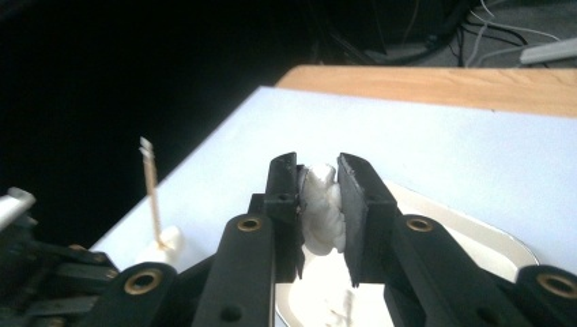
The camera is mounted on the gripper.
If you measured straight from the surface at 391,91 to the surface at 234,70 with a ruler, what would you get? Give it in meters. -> 0.963 meters.
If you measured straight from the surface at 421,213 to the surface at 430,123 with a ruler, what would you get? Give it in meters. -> 0.120 meters.
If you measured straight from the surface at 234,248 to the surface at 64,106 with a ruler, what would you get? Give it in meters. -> 1.037 meters.
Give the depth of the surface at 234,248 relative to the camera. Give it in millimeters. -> 61 millimeters.
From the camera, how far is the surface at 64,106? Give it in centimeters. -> 85.6 centimeters.
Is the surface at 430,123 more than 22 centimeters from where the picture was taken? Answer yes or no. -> Yes.
